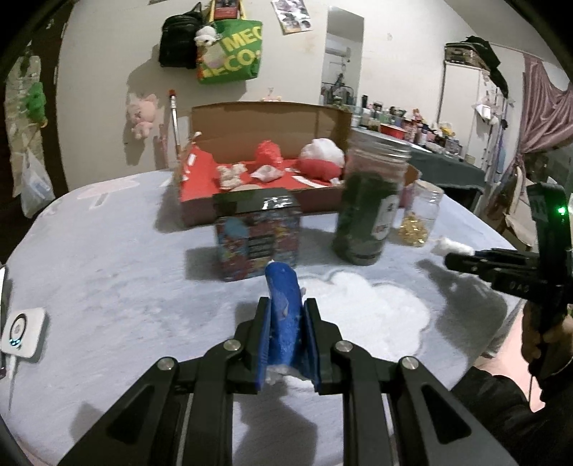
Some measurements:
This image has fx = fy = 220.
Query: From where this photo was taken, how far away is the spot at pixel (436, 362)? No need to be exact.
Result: 13 centimetres
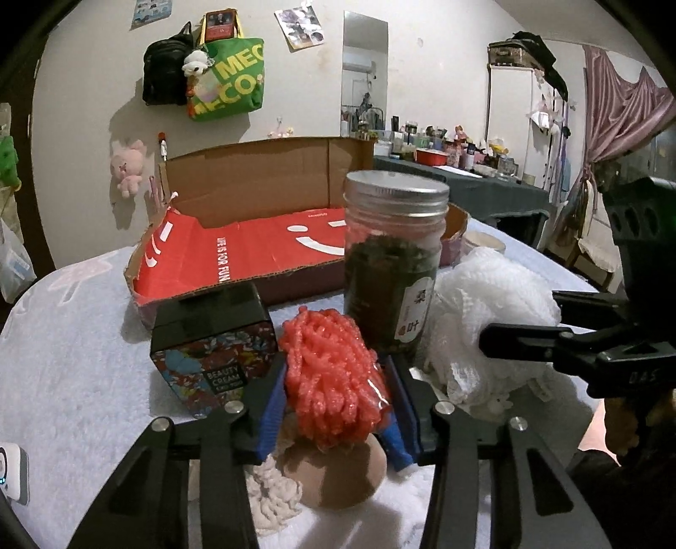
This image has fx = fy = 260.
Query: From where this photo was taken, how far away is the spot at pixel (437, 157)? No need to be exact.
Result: 107 centimetres
